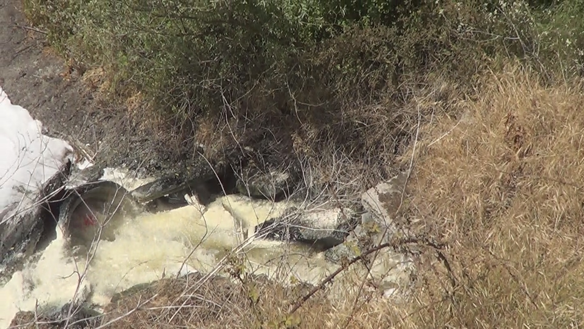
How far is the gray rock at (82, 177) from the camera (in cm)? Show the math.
Endpoints: (65, 184), (103, 170)
Actual span ~ 38.4 cm
Apparent span = sqrt((103 - 65)**2 + (184 - 170)**2) = 40 px
Focal length ~ 550 px
Depth = focal length * actual span / apparent span = 550 * 38.4 / 40 = 528.0 cm
